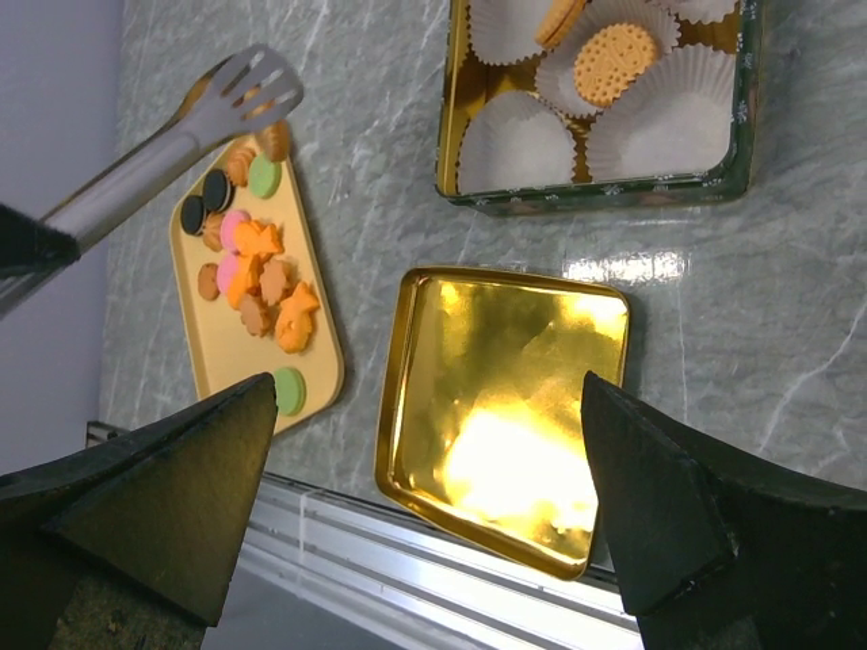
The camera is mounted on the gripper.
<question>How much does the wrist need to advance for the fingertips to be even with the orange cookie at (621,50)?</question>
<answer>approximately 9.1 inches</answer>
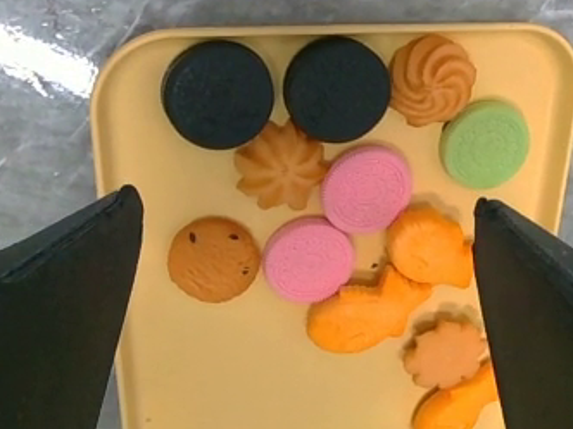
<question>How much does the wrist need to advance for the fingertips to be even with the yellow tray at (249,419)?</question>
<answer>approximately 1.0 inches</answer>
